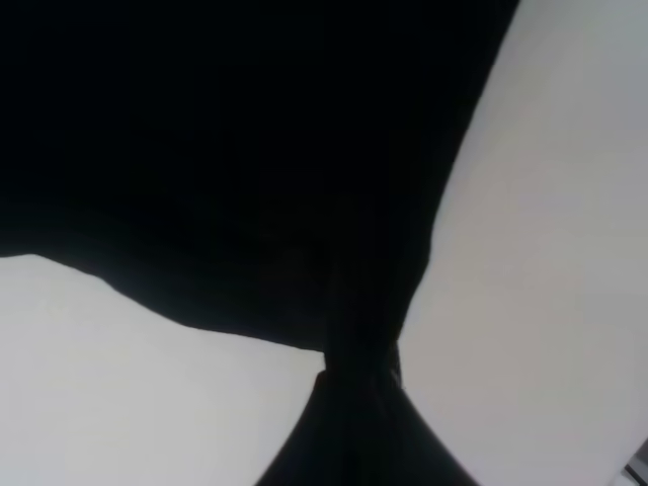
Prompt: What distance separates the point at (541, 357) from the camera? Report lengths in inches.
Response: 11.8in

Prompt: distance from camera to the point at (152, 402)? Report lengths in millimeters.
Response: 289mm

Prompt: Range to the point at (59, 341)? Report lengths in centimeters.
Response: 26.5cm

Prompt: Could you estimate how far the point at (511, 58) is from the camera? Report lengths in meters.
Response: 0.220m

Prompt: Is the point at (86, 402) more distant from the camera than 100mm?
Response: yes

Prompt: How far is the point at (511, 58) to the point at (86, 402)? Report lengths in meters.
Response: 0.234m

